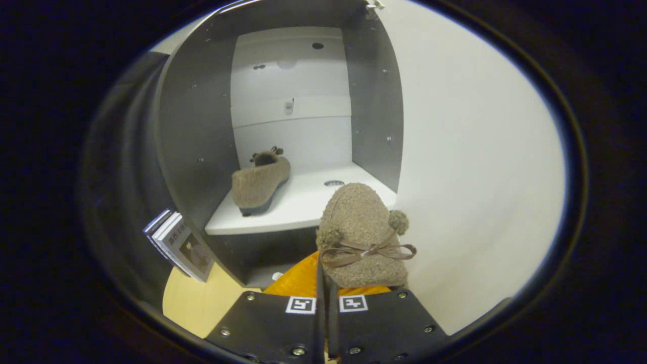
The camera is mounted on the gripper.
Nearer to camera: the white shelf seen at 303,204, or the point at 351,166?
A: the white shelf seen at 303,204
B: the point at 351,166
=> A
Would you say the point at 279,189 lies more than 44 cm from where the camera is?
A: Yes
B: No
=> B
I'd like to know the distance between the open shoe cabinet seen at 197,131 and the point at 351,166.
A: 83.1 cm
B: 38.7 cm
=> B
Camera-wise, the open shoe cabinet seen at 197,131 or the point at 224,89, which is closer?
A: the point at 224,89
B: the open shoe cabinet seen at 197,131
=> B
